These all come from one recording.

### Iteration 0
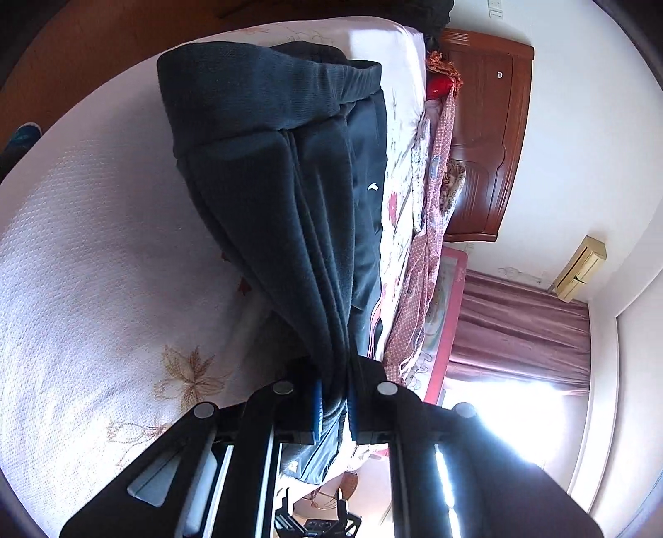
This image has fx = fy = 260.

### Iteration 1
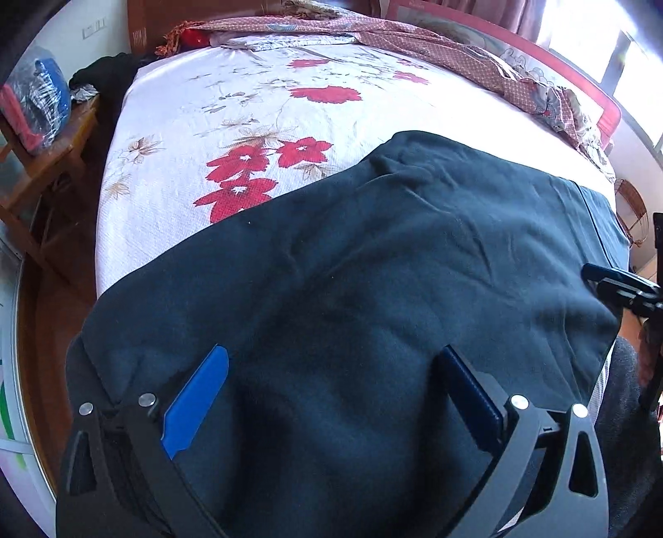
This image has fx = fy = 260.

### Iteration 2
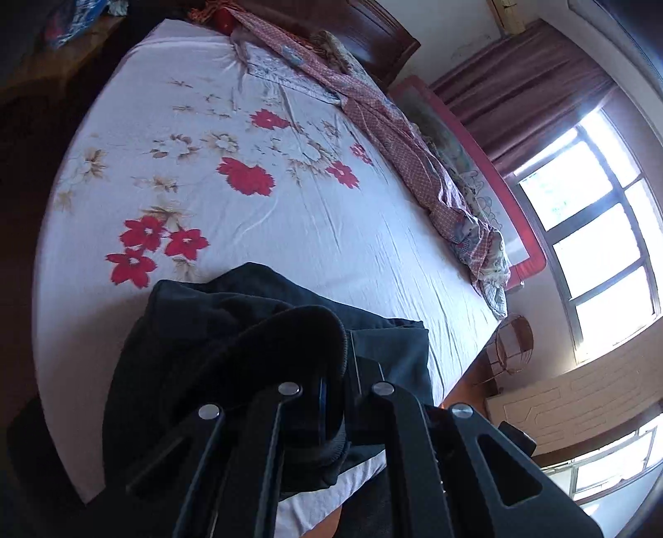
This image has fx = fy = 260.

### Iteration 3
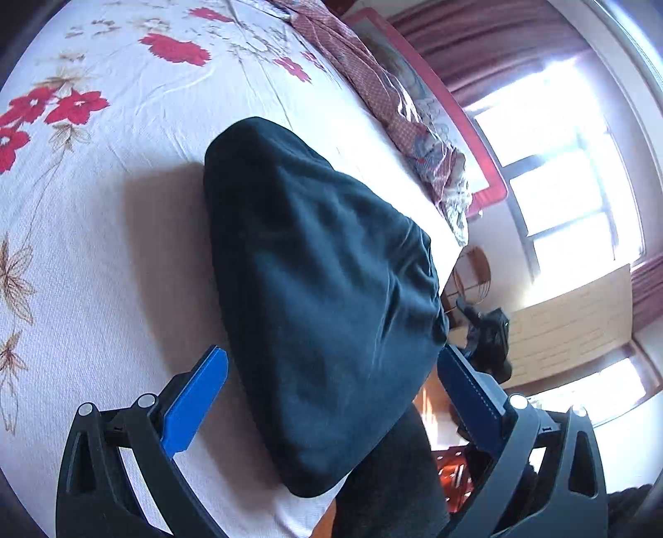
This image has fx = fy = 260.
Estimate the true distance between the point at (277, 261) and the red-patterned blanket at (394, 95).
89.5 cm
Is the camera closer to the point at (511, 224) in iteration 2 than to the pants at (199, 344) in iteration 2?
nope
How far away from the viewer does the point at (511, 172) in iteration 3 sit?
159.9 cm
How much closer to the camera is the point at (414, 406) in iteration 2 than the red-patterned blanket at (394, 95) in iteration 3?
65.1 cm
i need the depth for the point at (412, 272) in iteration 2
62.4 cm
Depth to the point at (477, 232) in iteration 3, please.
190.5 cm
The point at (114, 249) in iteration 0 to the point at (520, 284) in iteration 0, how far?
315.6 cm
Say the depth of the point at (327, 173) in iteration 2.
55.7 cm
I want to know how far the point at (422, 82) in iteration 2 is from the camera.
145.6 cm
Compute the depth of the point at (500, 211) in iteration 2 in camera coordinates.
127.2 cm
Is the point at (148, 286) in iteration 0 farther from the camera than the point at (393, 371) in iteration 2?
nope
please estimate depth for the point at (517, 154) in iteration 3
150.6 cm
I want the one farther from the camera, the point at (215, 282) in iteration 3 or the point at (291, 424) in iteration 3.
the point at (215, 282) in iteration 3
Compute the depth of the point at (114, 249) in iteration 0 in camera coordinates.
7.4 cm
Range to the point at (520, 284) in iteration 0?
230.7 cm
